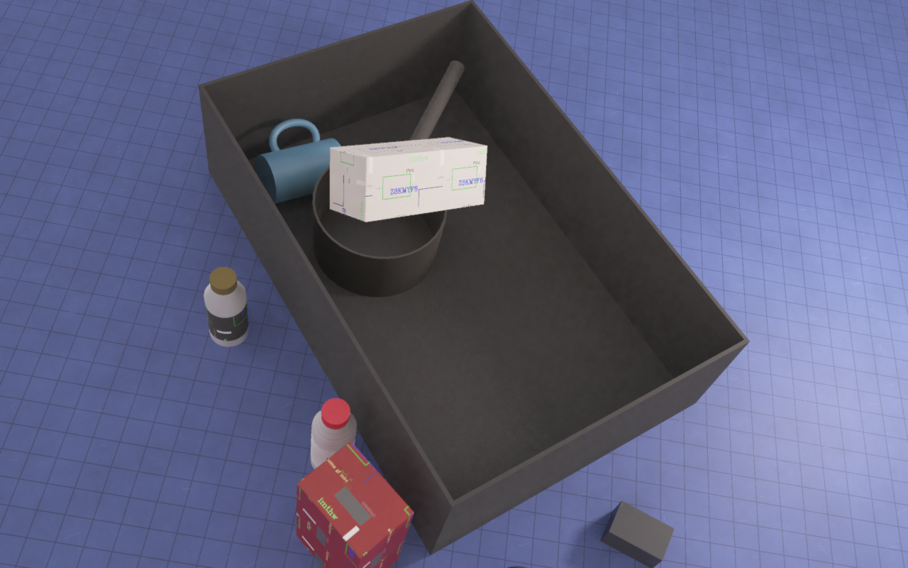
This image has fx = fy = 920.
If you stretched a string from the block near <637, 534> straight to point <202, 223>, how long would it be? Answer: Close to 676 mm.
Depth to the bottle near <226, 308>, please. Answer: It's 1062 mm away.
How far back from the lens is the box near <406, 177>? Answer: The camera is 1048 mm from the box near <406, 177>.
